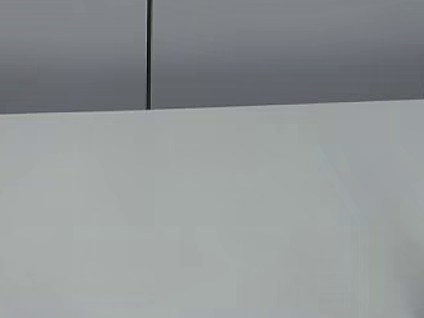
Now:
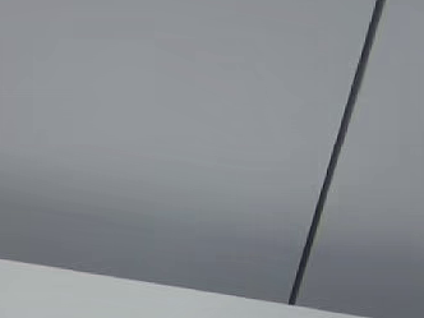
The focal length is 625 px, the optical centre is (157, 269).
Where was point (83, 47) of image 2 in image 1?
out of view
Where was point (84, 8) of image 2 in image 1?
out of view
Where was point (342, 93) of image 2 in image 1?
out of view
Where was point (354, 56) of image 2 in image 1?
out of view
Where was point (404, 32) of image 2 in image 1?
out of view
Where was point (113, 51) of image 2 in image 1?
out of view
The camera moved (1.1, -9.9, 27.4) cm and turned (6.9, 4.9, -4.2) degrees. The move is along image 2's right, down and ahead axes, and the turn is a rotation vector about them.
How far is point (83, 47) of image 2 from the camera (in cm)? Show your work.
Match in image 1: out of view, so can't triangulate
Depth ≈ 42.7 cm
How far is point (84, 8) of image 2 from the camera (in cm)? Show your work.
Match in image 1: out of view, so can't triangulate
Depth ≈ 41.3 cm
